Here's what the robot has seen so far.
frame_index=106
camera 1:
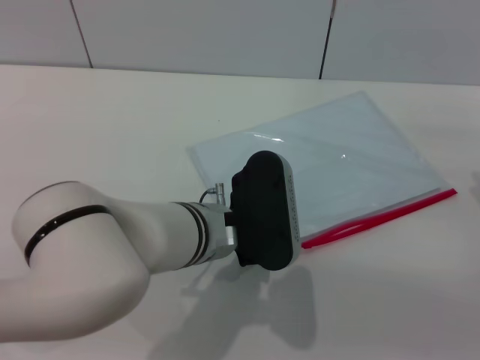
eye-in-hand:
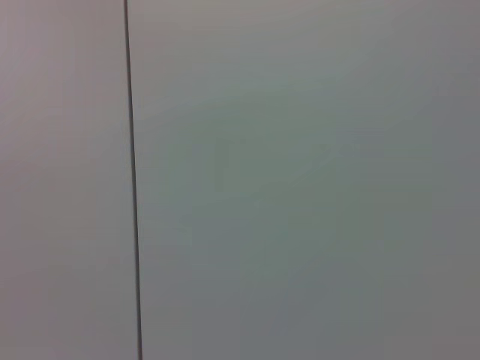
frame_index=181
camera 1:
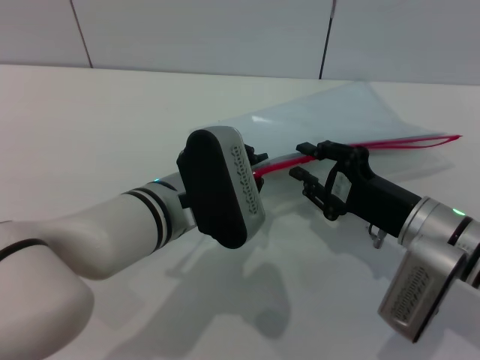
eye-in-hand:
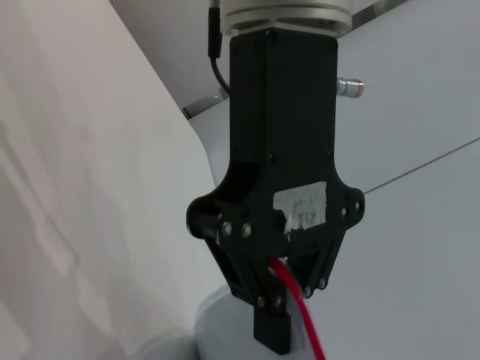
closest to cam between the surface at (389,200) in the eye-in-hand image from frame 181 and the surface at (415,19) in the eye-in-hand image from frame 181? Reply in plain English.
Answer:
The surface at (389,200) in the eye-in-hand image from frame 181, it seems.
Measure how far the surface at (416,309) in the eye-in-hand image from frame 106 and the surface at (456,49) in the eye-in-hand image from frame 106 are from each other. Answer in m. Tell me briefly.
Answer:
~0.206 metres
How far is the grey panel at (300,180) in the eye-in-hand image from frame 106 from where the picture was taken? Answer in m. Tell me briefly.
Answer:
Looks like 0.370 metres.
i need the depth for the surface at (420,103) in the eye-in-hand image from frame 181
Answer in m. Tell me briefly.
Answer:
Estimated at 0.679 metres.
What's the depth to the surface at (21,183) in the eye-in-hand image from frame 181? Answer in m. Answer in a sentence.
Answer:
I'd say 0.290 metres.
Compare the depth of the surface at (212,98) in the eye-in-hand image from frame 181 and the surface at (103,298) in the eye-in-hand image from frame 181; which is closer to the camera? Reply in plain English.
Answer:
The surface at (103,298) in the eye-in-hand image from frame 181, it seems.
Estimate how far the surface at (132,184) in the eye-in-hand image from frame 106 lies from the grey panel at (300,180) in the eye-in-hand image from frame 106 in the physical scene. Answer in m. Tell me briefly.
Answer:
roughly 0.155 metres
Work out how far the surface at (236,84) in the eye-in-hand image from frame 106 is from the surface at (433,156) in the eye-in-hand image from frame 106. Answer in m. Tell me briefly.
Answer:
Close to 0.176 metres.
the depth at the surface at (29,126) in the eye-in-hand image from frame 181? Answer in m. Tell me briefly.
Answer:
0.325 metres, roughly.
